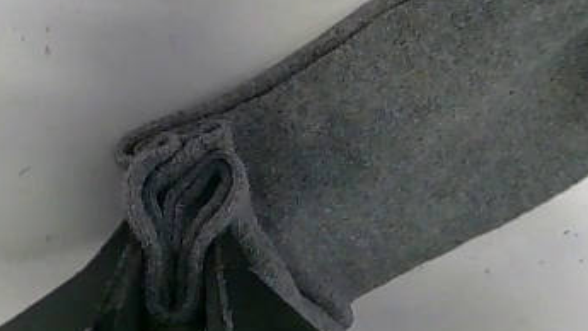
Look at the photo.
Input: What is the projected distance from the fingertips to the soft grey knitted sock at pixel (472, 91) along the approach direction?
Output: 3.6 cm.
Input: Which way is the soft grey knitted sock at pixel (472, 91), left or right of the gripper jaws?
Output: Right.
